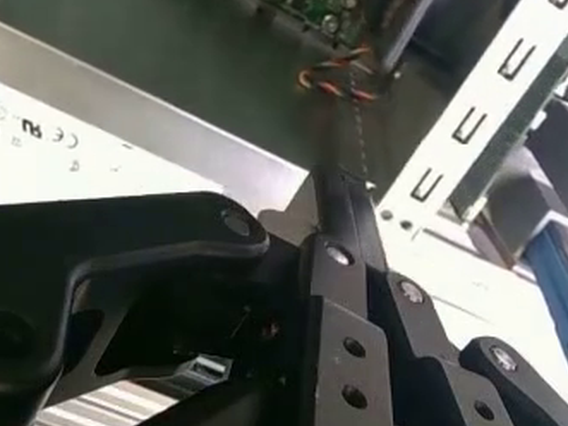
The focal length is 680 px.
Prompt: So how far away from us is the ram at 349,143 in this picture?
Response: roughly 25.7cm

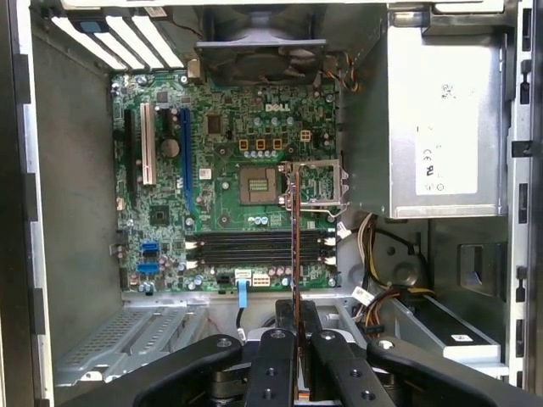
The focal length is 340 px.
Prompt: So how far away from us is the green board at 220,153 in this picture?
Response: roughly 37.0cm

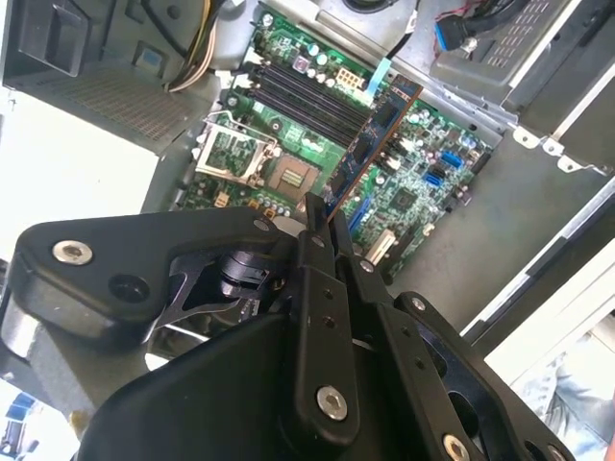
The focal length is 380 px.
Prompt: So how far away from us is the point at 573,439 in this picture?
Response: roughly 96.2cm

